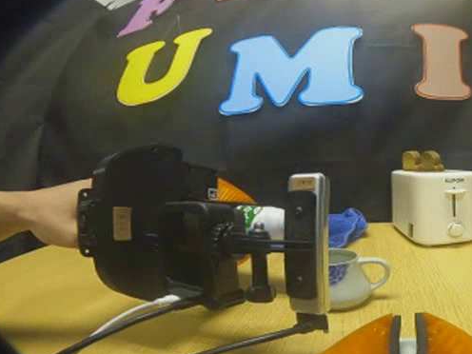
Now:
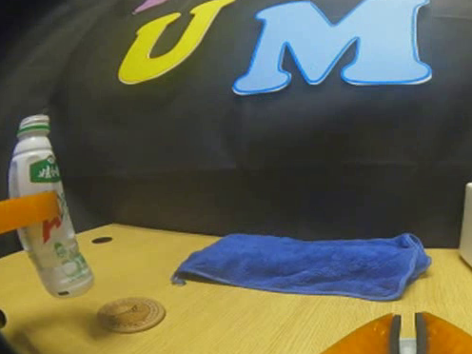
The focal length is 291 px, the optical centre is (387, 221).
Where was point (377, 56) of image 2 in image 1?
[323, 82]
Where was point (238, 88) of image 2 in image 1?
[223, 110]
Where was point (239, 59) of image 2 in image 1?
[221, 86]
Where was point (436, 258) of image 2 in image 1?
[374, 227]
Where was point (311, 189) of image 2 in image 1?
[281, 183]
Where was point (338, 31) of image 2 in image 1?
[294, 63]
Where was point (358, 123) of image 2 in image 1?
[312, 133]
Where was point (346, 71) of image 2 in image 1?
[302, 95]
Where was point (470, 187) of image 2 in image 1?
[394, 174]
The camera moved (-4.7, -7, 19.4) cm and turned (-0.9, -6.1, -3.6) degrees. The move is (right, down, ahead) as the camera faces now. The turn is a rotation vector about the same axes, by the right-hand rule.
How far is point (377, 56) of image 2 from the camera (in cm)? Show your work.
Same point in image 1: (323, 82)
Lens distortion: too large to triangulate
Estimated depth ≈ 43.3 cm
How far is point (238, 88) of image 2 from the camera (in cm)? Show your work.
Same point in image 1: (223, 110)
Lens distortion: too large to triangulate
Estimated depth ≈ 45.3 cm
